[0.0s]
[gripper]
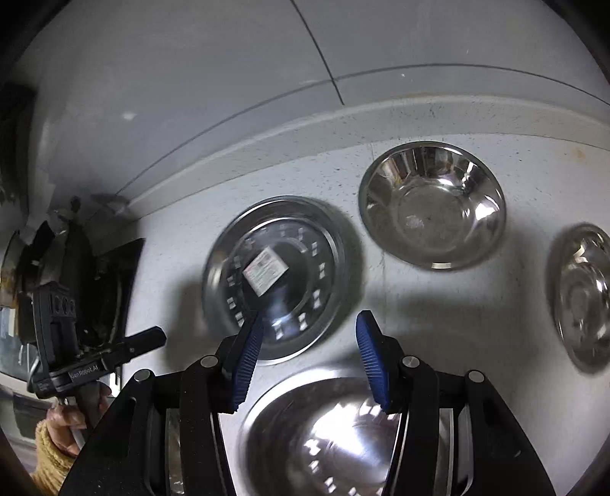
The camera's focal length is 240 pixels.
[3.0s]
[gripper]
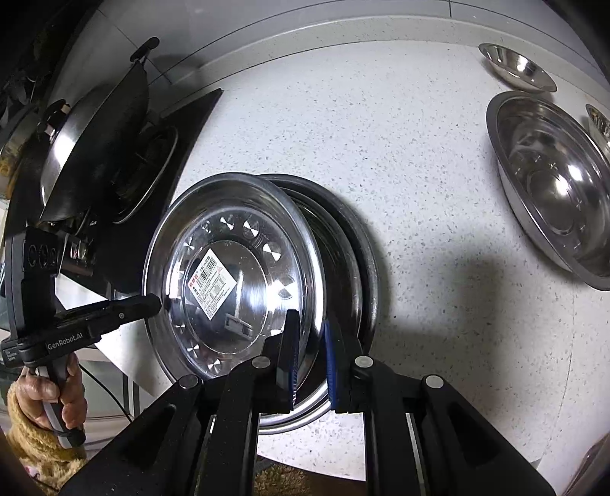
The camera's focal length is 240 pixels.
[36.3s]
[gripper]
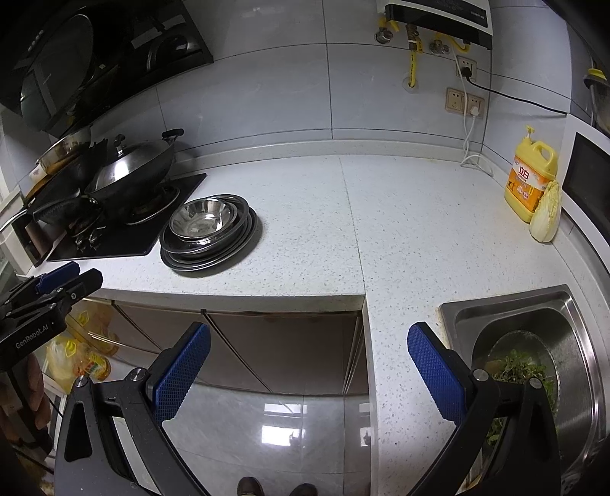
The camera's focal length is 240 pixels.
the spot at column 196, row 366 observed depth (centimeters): 8.9
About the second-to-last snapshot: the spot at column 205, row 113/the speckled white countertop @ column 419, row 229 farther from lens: spot at column 205, row 113
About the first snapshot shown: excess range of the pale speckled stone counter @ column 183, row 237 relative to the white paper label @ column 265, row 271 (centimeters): 9.5
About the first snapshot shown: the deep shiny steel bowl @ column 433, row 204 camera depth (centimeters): 18.6
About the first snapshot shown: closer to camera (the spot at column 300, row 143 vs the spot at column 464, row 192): spot at column 464, row 192
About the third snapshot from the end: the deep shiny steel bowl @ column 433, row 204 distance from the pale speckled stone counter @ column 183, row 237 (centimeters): 34.1
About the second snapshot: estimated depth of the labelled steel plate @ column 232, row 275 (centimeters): 15.1
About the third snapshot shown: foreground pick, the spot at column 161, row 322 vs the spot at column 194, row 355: spot at column 194, row 355
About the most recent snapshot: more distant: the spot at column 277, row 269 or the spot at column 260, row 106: spot at column 260, row 106
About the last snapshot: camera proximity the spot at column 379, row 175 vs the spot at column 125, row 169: spot at column 125, row 169
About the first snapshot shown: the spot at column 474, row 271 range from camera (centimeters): 15.9
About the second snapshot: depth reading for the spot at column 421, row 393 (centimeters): 6.3
